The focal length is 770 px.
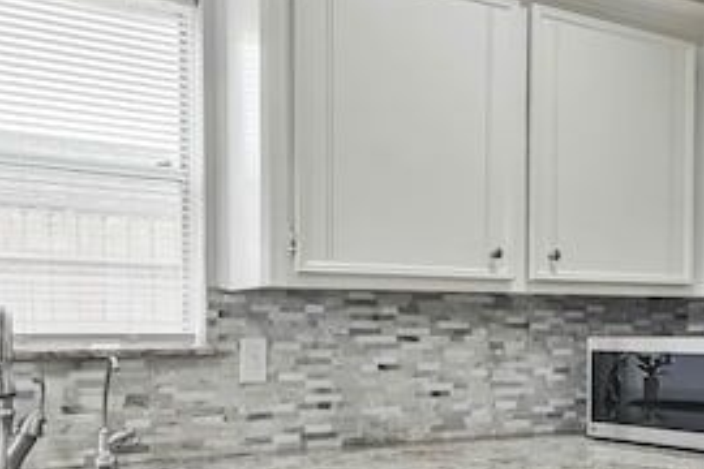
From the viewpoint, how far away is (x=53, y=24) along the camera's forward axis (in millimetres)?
2049

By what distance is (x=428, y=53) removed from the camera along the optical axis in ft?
6.84

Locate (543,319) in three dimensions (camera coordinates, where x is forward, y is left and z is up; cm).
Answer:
(254, -65, -29)

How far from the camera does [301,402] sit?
213 cm

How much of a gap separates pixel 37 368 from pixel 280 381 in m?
0.62

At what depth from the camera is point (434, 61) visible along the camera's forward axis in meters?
2.09

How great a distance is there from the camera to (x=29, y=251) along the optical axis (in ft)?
6.43

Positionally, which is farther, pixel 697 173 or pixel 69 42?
pixel 697 173

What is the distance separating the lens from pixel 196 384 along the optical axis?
2.02m

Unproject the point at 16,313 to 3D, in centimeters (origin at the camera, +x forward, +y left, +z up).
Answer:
(192, 82, -20)

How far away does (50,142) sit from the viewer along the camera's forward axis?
2.01 metres

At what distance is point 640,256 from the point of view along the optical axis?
234 centimetres

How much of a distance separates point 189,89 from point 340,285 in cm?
70

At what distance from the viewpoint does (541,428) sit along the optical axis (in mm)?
2473

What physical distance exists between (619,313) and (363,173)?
49.2 inches

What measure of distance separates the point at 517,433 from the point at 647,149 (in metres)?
0.99

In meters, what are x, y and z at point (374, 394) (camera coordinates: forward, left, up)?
(2.23, -0.07, -0.48)

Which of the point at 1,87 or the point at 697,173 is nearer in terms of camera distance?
the point at 1,87

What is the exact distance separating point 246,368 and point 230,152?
58 centimetres

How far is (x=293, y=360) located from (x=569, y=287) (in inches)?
32.7

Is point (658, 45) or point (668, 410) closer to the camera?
point (668, 410)
